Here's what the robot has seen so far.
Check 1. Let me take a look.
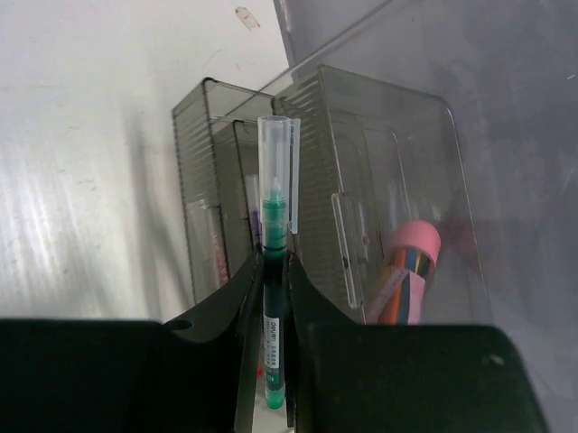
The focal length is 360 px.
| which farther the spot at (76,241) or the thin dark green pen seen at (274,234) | spot at (76,241) |
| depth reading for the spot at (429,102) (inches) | 13 |
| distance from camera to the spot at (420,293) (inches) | 11 |
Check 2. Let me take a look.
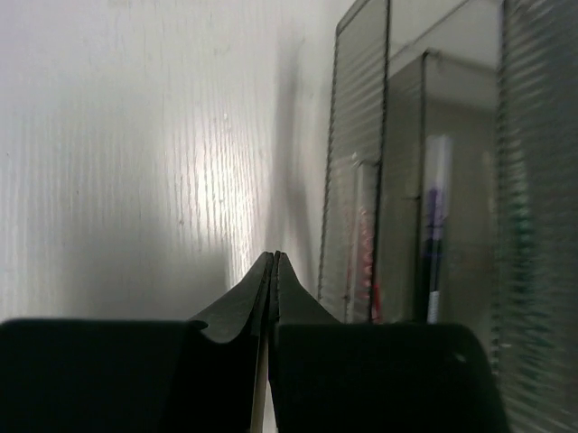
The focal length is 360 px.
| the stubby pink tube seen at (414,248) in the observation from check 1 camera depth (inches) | 12 |
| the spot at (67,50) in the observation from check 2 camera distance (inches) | 8 |
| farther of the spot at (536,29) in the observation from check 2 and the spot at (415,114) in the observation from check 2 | spot at (415,114) in the observation from check 2 |
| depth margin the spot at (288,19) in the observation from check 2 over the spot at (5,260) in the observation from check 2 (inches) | 2 |
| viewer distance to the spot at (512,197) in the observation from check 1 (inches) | 12 |
